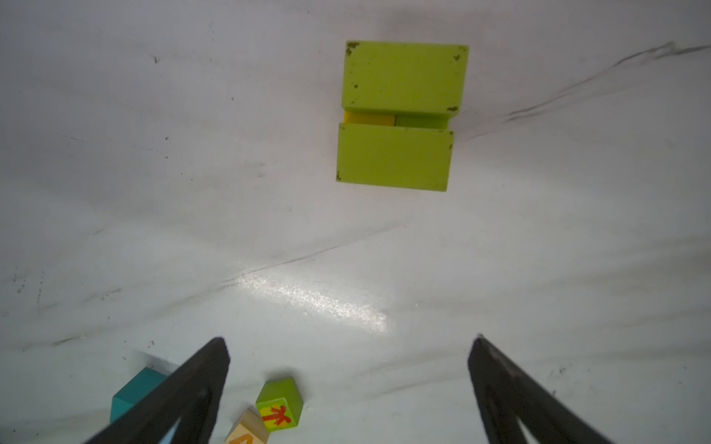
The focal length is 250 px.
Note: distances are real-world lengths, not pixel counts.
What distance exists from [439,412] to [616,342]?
0.457 ft

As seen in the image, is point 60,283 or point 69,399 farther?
point 69,399

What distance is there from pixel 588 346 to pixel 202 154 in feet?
1.047

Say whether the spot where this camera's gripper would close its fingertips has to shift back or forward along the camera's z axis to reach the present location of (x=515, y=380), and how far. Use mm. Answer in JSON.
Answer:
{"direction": "back", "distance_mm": 23}

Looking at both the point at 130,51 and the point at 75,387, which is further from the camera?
the point at 75,387

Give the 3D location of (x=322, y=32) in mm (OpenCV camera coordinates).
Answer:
(-16, -111, 166)

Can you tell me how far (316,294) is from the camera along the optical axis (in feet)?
0.665

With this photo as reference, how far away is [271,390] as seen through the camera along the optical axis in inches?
8.43

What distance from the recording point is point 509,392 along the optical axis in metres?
0.073

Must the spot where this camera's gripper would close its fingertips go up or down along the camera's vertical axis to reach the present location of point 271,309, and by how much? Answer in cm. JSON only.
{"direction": "down", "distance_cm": 2.8}

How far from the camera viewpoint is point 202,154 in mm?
193

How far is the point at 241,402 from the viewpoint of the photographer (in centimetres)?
23.3

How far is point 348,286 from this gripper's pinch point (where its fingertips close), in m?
0.104

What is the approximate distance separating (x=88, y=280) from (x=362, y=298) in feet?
0.831

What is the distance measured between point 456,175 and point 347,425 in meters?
0.223

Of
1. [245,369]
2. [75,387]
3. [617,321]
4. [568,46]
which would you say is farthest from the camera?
[75,387]

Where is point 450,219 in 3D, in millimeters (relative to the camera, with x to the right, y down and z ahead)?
(74, 6, 178)

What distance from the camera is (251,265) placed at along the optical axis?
8.08 inches

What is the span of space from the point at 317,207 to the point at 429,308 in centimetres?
11.3

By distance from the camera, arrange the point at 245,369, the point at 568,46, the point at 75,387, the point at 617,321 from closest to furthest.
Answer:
the point at 568,46
the point at 617,321
the point at 245,369
the point at 75,387

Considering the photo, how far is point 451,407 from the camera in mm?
206

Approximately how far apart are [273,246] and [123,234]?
136 millimetres

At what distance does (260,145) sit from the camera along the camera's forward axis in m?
0.185

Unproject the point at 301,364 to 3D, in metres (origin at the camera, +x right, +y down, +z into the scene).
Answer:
(-0.039, 0.126, 0.217)

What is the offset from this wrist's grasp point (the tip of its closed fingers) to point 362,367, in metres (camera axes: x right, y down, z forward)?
(0.014, 0.074, 0.116)

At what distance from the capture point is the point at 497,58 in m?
0.156

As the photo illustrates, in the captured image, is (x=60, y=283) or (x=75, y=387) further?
(x=75, y=387)
